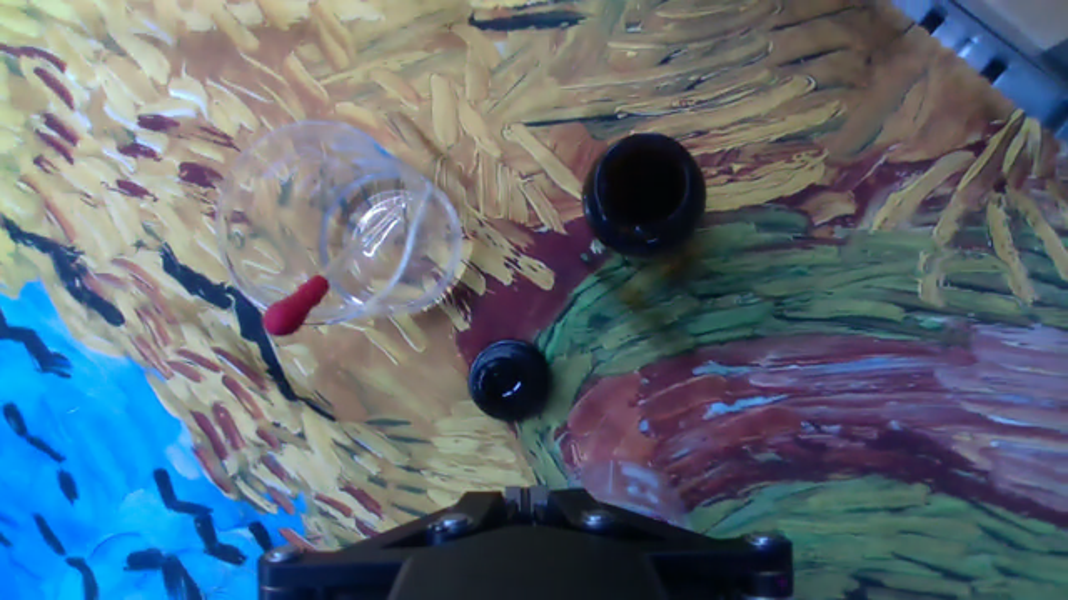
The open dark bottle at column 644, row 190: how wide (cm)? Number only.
4.9
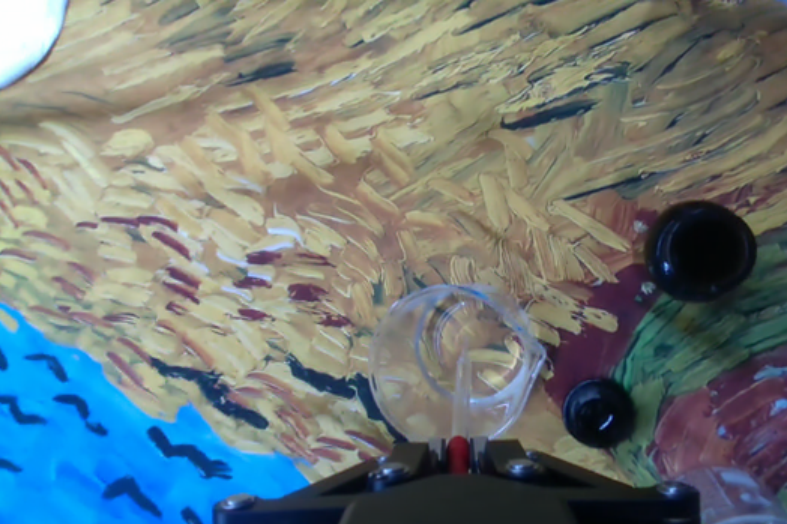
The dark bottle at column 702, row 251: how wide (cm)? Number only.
5.5
